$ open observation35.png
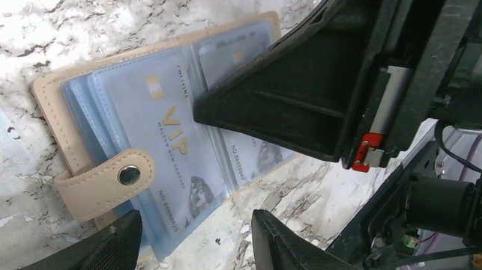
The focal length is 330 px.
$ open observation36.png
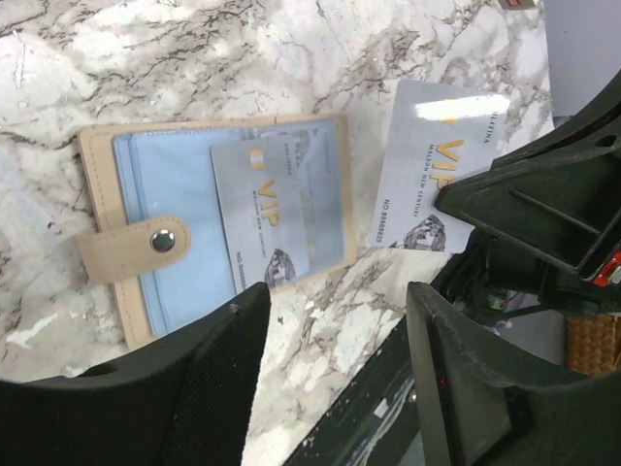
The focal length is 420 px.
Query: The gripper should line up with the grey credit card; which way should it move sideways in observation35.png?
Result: left
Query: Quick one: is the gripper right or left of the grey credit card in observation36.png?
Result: left
